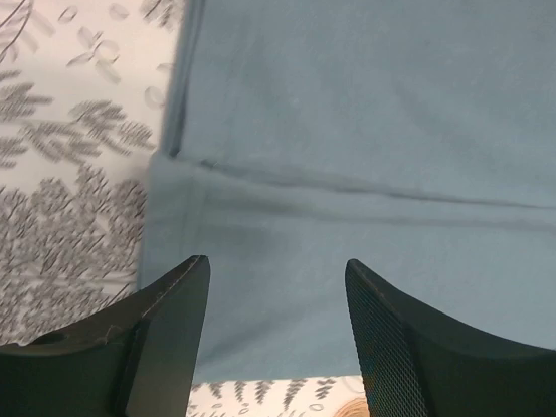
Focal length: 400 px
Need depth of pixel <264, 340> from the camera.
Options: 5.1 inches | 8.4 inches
8.4 inches
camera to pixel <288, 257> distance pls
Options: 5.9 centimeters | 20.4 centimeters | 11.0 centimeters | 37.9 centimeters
20.4 centimeters
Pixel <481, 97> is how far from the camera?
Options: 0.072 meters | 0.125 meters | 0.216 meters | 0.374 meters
0.216 meters
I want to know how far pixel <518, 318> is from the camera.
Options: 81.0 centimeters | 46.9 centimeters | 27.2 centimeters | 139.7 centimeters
27.2 centimeters
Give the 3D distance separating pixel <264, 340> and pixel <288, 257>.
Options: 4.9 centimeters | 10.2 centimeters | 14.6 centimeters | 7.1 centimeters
4.9 centimeters
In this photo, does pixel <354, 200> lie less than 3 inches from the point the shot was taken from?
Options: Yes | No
No
